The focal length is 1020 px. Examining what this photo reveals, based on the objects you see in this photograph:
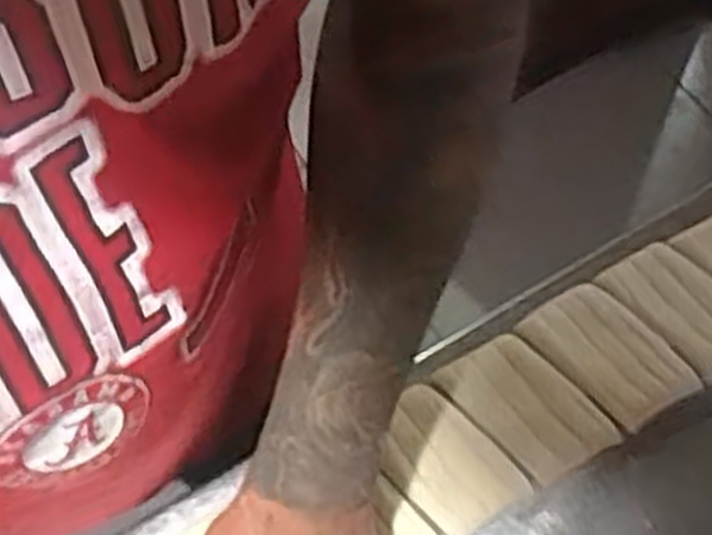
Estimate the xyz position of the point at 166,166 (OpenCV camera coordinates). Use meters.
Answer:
(-0.064, -0.034, 0.349)

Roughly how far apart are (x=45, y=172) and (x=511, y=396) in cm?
32.5

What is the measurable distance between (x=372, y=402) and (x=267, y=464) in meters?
0.054

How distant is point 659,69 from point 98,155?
4.863 feet

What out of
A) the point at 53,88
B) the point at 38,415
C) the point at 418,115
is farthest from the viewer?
the point at 418,115

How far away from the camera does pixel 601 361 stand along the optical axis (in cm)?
57.3

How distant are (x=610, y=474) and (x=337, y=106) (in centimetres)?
26.5

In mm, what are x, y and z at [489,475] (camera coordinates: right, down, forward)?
(72, 112, 549)

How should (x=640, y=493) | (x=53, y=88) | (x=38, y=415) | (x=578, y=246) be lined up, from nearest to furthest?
(x=53, y=88)
(x=38, y=415)
(x=640, y=493)
(x=578, y=246)

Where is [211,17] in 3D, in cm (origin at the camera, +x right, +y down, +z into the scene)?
(-4.3, -7.5, 31.0)

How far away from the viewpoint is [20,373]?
342 mm

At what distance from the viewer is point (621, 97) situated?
1672 millimetres

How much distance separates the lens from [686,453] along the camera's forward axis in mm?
556

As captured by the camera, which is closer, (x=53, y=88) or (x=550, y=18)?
(x=53, y=88)

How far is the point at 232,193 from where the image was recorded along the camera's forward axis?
0.380 metres

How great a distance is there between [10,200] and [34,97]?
3.2 centimetres

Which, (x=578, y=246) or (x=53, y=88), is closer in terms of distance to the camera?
(x=53, y=88)

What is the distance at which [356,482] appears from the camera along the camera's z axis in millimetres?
454

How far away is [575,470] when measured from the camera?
1.803 ft

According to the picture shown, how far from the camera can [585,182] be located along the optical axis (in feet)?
5.425

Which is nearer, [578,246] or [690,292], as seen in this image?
[690,292]

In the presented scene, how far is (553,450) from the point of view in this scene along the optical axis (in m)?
0.553

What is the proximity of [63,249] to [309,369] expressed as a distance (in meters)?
0.141
